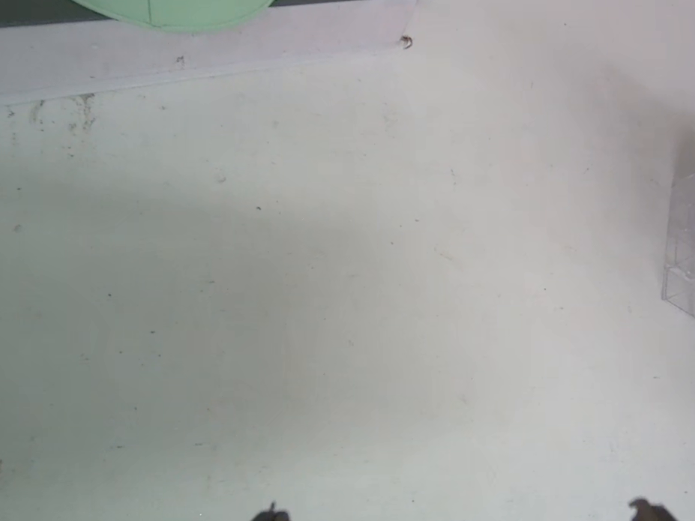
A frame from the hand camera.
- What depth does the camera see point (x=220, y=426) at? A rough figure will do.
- 8 in.
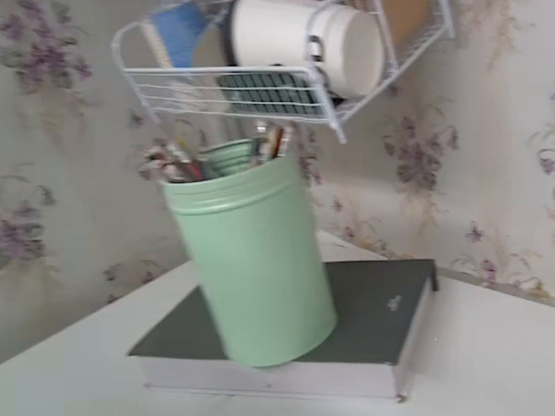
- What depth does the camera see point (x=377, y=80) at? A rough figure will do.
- 18 in.
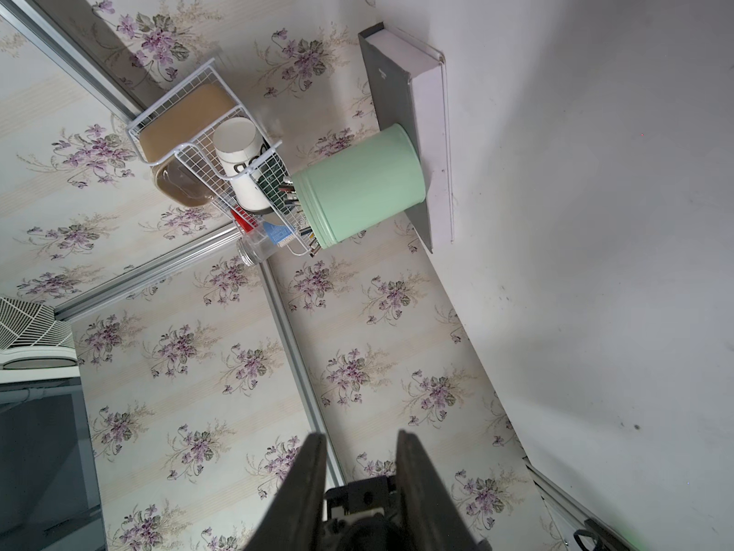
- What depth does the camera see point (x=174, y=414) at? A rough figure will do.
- 30 in.
